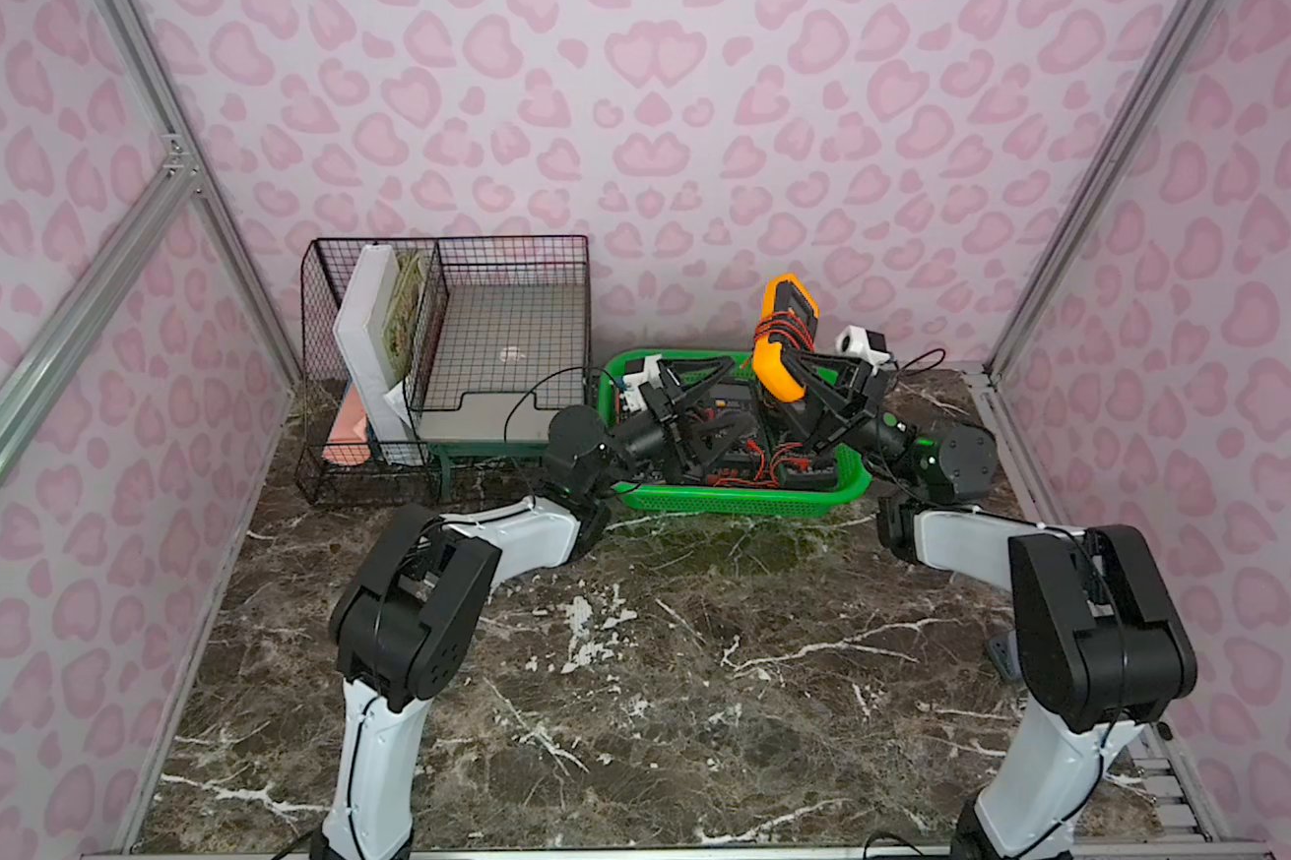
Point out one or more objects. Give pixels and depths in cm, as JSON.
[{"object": "black wire desk organizer", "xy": [434, 346], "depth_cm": 105.3}, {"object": "white upright folder", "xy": [377, 329], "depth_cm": 95.7}, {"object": "pink notebook", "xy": [346, 446], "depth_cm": 104.5}]
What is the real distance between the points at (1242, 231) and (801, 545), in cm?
60.8
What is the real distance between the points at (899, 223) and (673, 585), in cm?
61.3
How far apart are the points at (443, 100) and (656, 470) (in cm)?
54.8
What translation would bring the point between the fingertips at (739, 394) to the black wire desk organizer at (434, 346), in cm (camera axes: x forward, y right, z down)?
23.2, -39.4, -8.0
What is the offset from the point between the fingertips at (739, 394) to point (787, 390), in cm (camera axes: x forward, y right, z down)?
-6.3, 3.8, -0.1
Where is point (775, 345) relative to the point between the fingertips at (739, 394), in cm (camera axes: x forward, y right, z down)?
-7.0, 2.5, -4.5
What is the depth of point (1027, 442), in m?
1.194
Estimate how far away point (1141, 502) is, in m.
0.970
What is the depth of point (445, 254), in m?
1.092
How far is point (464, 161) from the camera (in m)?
0.988
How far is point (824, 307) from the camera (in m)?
1.179
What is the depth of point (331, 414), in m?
1.177
